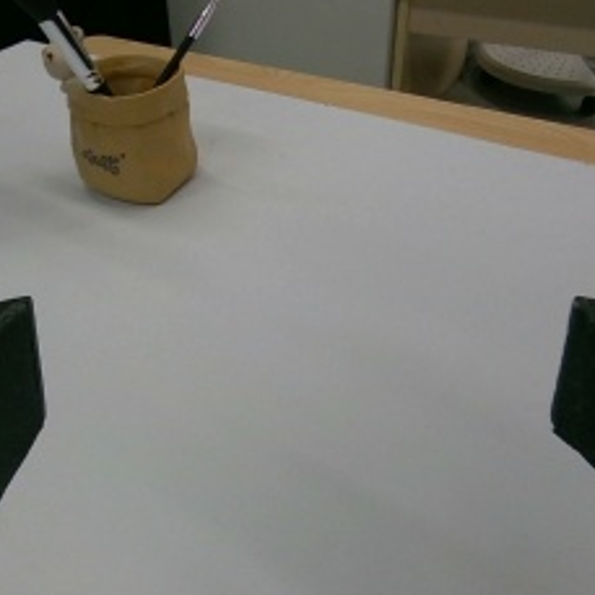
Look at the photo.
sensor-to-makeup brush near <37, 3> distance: 30 cm
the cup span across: 8 cm
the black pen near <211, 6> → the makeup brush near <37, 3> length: 10 cm
